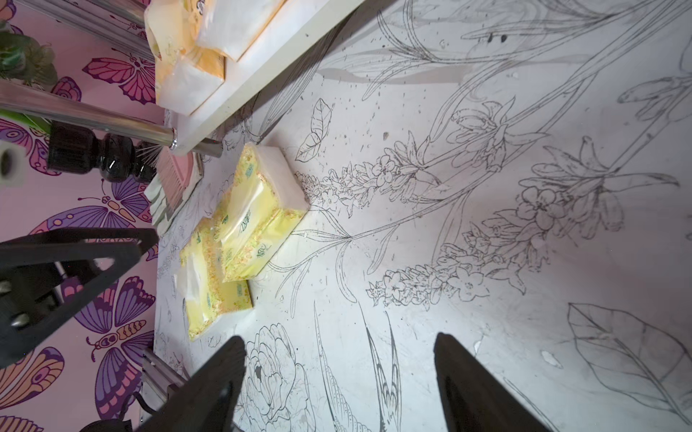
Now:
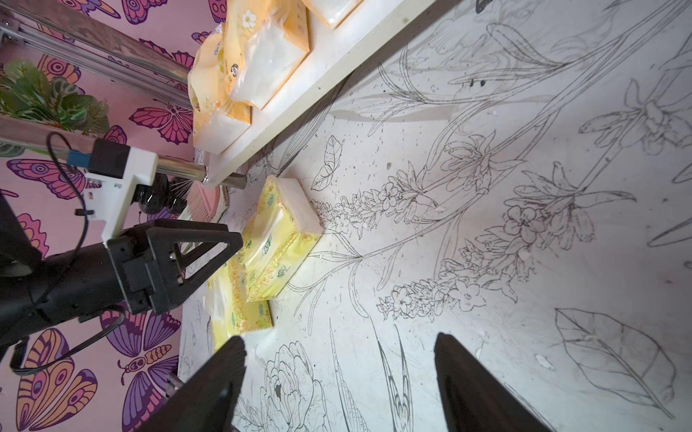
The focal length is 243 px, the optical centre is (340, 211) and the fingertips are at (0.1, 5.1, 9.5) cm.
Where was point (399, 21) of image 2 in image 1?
out of view
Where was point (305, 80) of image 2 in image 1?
[289, 24]
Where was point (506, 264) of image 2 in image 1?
[515, 252]
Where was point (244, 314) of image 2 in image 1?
[220, 295]
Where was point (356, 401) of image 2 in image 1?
[341, 387]
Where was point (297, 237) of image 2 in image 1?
[279, 213]
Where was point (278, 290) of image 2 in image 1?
[258, 269]
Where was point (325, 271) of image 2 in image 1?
[310, 252]
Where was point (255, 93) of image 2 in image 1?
[228, 39]
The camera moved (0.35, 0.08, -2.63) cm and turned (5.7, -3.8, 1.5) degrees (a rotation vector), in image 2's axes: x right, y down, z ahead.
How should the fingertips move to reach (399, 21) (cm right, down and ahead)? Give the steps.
In image 1: out of view, so can't triangulate
Depth by eye ≈ 16.9 cm
Right of the camera ≈ 4.2 cm
Down from the camera ≈ -12.4 cm
Offset = (right, down, depth) − fingertips = (4.2, -12.4, 16.9) − (0.1, 5.1, 9.5) = (4.1, -17.5, 7.4) cm
Would the fingertips close on that exact spot? no
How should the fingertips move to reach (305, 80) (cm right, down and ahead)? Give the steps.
In image 1: (289, 24)
Lens distortion: small
Without the rotation = (289, 24) rotated by (-5.7, 3.8, -1.5) degrees = (304, 63)
Disparity in y = 63 − 80 = -17 px
Pixels from centre = 63 − 211 = -148 px
Depth = (focal length × move down − pixels from centre × move ahead) / disparity = (243 × 0.08 − (-148) × (-2.63)) / (-17) = (19.44 − 389.24) / (-17) = -369.8 / (-17) = 21.8 cm
Right of the camera ≈ -3.1 cm
Down from the camera ≈ -11.0 cm
Offset = (right, down, depth) − fingertips = (-3.1, -11.0, 21.8) − (0.1, 5.1, 9.5) = (-3.2, -16.1, 12.3) cm
Would the fingertips close on that exact spot? no
